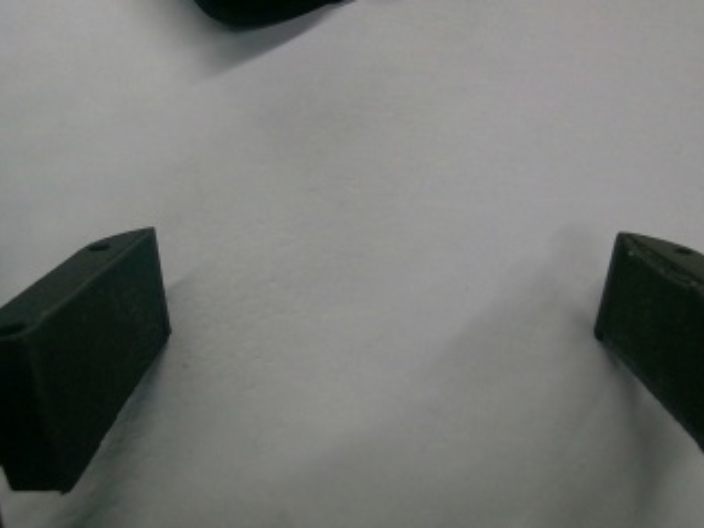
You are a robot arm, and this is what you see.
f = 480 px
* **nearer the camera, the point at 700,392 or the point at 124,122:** the point at 700,392
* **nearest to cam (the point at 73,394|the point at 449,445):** the point at 73,394
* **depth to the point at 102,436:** 70 mm
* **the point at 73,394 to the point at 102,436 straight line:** 10 mm
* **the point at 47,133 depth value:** 119 mm
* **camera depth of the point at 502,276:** 105 mm
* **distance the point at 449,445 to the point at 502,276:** 38 mm
